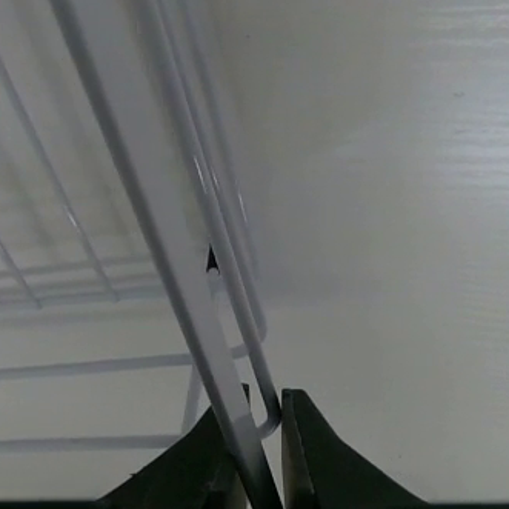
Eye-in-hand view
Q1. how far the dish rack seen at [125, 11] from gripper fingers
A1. The Euclidean distance from the gripper fingertips to the dish rack is 3.9 in.

